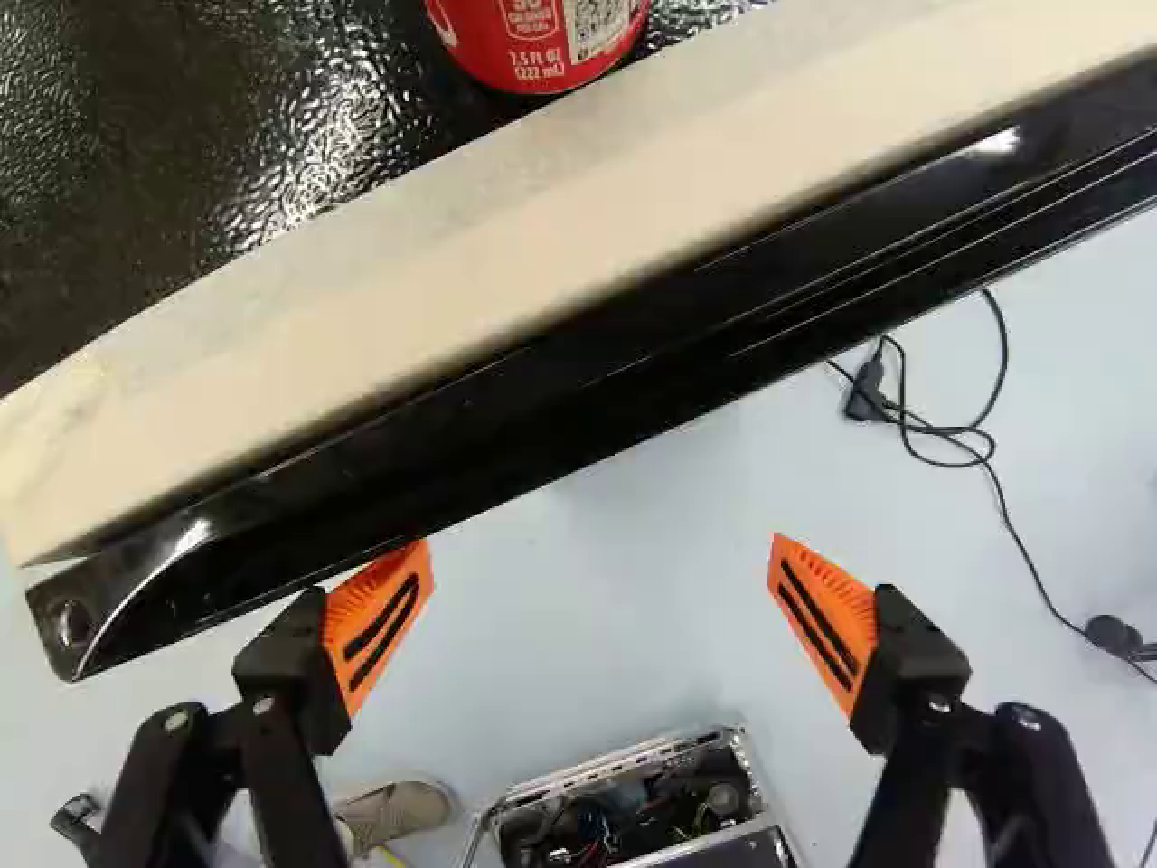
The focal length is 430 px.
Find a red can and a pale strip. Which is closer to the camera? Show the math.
Red can: at (543, 40), depth ≈ 9.6 cm
Pale strip: at (451, 299), depth ≈ 11.6 cm
Depths: 9.6 < 11.6
Closer: red can
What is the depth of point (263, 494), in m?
0.122
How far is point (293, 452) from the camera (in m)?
0.119
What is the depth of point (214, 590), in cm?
13.6
